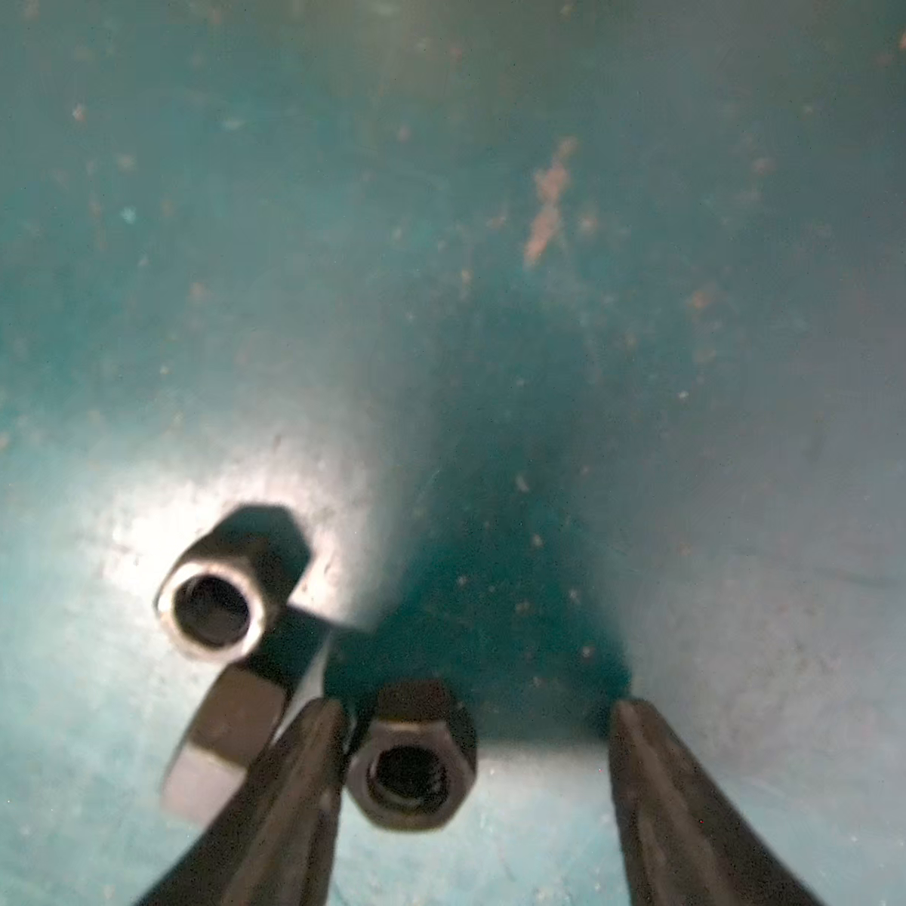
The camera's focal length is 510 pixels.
Q: Trading the positions of the silver nut seen at x=241, y=712 and the black nut seen at x=412, y=762, which of them, the silver nut seen at x=241, y=712 or the black nut seen at x=412, y=762, moves to the left?
A: The black nut
Q: If a tool sweeps the silver nut seen at x=241, y=712 leftward in the camera image, does the silver nut seen at x=241, y=712 get closer to the black nut seen at x=412, y=762?
A: No
